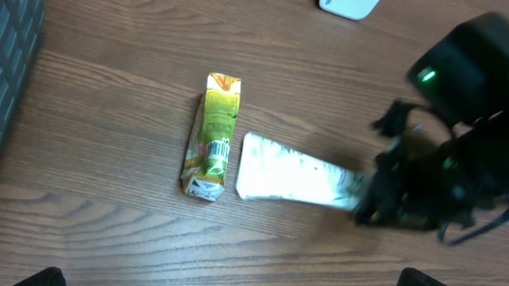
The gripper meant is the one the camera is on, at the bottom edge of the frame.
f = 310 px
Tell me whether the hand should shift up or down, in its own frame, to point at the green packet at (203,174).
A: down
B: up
A
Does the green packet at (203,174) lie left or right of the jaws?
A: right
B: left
B
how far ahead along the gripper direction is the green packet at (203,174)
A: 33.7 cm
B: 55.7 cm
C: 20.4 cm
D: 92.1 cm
C
